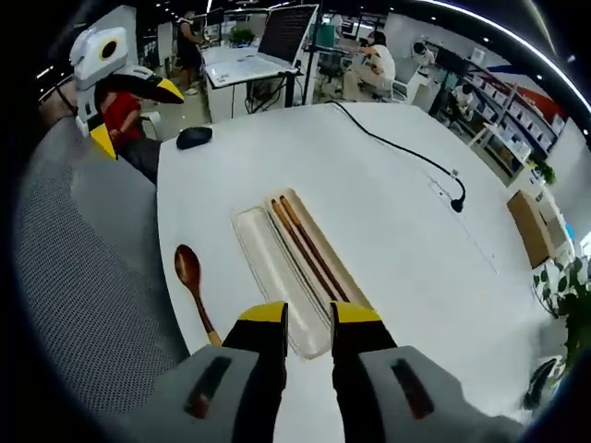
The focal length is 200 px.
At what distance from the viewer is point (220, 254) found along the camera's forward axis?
0.864 ft

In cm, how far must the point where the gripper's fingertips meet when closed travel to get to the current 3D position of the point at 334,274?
13.3

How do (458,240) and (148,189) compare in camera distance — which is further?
(458,240)

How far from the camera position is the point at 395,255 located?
29.1 cm

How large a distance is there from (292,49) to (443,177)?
0.60 meters

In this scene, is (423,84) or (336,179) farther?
(423,84)

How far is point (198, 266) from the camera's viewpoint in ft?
0.78

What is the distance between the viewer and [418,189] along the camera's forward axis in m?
0.40

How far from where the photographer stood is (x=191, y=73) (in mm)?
2680

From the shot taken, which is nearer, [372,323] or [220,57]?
[372,323]

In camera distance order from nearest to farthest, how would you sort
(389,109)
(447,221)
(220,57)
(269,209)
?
(269,209), (447,221), (389,109), (220,57)

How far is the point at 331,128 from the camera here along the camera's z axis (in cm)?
50.1

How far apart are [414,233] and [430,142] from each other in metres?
0.47

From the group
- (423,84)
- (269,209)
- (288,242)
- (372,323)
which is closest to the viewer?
(372,323)

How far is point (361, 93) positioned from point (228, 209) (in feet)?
7.49

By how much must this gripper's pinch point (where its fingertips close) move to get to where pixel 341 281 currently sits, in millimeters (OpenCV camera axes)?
(37, 34, 121)

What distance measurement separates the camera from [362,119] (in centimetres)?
57.3

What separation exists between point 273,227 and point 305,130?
30.7cm

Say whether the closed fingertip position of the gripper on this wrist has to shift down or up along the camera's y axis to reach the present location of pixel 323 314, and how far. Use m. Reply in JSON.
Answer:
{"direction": "down", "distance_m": 0.072}

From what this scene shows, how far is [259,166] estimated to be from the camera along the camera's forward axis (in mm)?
379

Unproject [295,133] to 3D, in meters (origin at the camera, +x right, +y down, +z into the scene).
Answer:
(-0.024, -0.209, 0.466)

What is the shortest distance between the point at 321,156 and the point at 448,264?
0.35 meters

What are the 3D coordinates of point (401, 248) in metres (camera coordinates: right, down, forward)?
(0.162, 0.056, 0.300)

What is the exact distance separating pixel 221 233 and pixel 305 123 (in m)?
0.39

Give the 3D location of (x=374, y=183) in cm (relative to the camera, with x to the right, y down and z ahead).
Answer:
(14.4, -6.8, 38.7)

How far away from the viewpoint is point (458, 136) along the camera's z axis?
2.89 meters

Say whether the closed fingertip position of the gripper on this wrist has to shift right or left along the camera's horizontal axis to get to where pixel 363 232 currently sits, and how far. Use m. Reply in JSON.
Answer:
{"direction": "right", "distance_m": 0.084}
